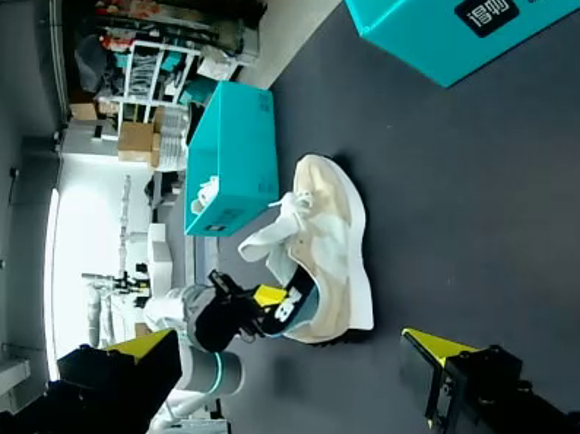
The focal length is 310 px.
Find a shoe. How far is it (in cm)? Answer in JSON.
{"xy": [317, 231], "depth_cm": 40.4}
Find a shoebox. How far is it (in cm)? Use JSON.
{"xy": [233, 146], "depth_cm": 63.5}
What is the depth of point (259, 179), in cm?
64.8
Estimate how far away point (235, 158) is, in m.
0.631
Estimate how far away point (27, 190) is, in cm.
370.4
